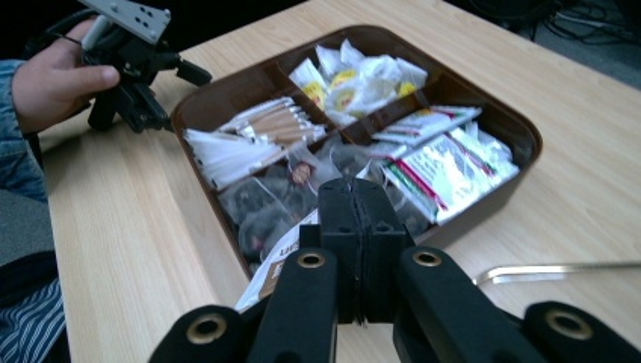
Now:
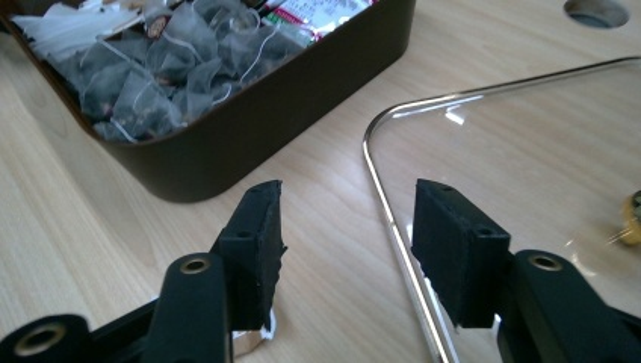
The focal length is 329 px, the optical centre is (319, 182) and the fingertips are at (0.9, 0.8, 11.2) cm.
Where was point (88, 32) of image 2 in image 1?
[242, 162]
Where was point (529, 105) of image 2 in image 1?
[636, 292]
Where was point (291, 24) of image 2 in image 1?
[413, 183]
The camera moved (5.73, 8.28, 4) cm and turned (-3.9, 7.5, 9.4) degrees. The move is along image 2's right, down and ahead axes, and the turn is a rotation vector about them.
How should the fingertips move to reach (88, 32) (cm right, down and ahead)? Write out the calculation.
Match in image 1: (242, 162)
Lens distortion: small
With the camera's turn undone = (242, 162) rotated by (3.9, -7.5, -9.4) degrees = (190, 155)
Parallax in y = 155 − 32 = 123 px
Pixels from centre = 155 − 182 = -27 px
Depth = (focal length × move down − pixels from centre × move ahead) / parallax = (329 × 8.28 − (-27) × 4) / 123 = (2724.12 − (-108)) / 123 = 2832.12 / 123 = 23.0 cm
Right of the camera ≈ -16.3 cm
Down from the camera ≈ -10.6 cm
From the fingertips = (right, down, depth) − fingertips = (-16.3, -10.6, 23.0) − (0.9, 0.8, 11.2) = (-17.2, -11.4, 11.8) cm
Between the fingers? no
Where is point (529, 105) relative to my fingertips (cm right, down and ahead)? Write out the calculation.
Match in image 1: (636, 292)
Lens distortion: small
With the camera's turn undone = (636, 292) rotated by (3.9, -7.5, -9.4) degrees = (568, 214)
Parallax in y = 214 − 105 = 109 px
Pixels from centre = 214 − 182 = 32 px
Depth = (focal length × move down − pixels from centre × move ahead) / parallax = (329 × 8.28 − 32 × 4) / 109 = (2724.12 − 128) / 109 = 2596.12 / 109 = 23.8 cm
Right of the camera ≈ 15.4 cm
Down from the camera ≈ -5.7 cm
From the fingertips = (right, down, depth) − fingertips = (15.4, -5.7, 23.8) − (0.9, 0.8, 11.2) = (14.5, -6.5, 12.6) cm
Between the fingers? no
